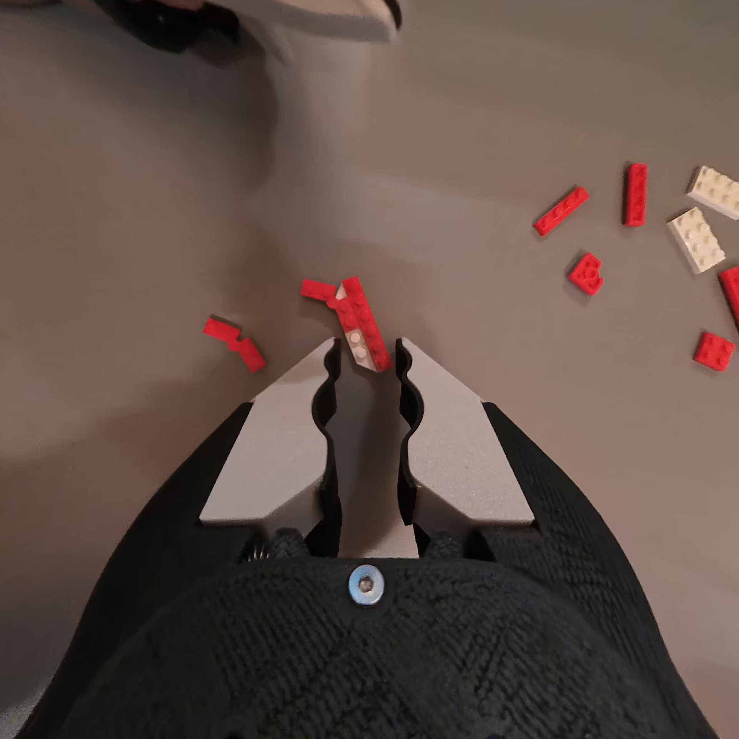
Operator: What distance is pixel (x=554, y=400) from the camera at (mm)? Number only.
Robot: 163
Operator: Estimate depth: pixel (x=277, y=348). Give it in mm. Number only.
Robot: 155
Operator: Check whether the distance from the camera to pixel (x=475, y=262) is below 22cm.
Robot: yes
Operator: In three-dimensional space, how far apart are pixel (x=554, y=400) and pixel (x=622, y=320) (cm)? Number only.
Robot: 5.8
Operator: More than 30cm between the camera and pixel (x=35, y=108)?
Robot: no
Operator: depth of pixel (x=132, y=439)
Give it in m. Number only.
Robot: 0.149
